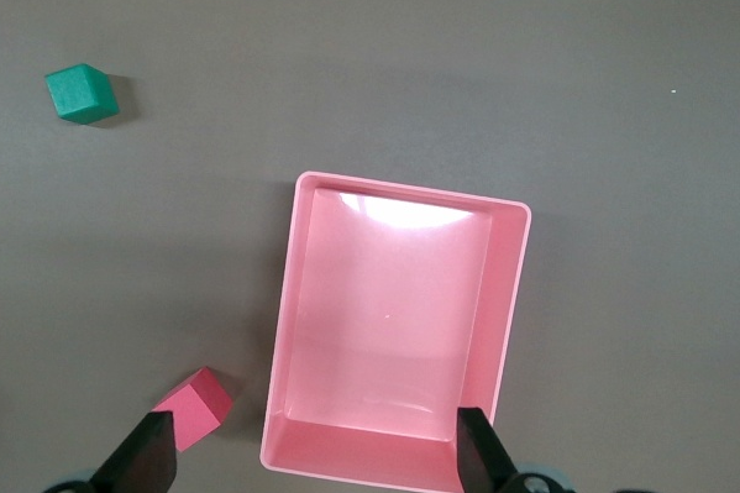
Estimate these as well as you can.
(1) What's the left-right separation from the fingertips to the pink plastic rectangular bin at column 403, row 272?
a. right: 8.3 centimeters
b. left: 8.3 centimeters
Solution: a
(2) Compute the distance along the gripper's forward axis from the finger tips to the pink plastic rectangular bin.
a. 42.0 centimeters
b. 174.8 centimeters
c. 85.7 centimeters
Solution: a
